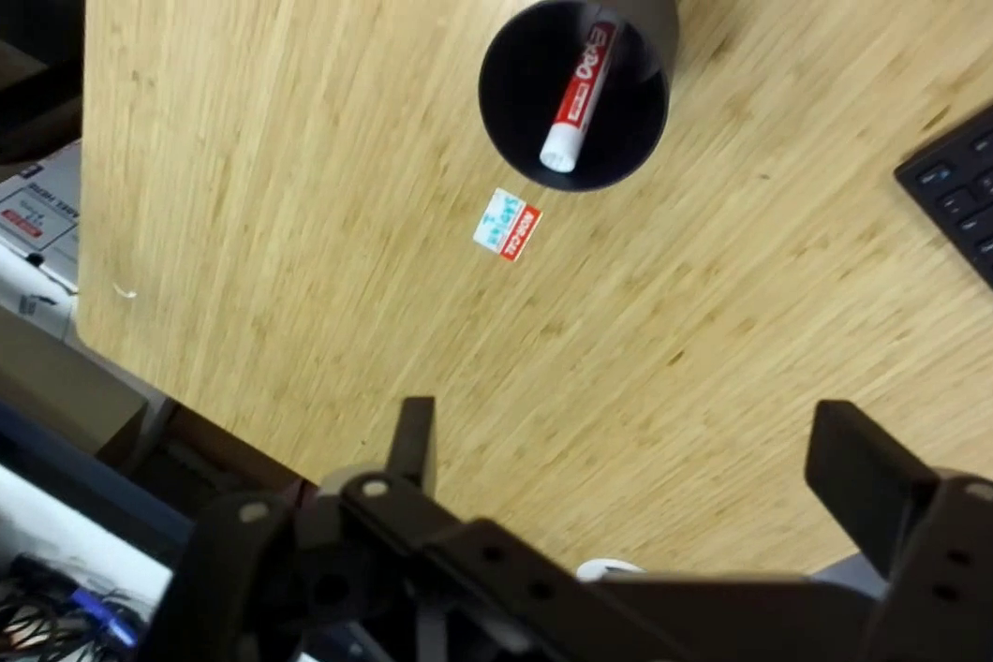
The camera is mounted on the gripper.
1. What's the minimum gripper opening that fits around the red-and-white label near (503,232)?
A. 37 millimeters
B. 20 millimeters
A.
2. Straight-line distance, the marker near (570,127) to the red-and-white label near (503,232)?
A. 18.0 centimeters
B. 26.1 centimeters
A.
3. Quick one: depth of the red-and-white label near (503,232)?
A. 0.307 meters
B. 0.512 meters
B.
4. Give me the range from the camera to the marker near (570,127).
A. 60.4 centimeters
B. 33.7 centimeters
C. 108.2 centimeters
B.
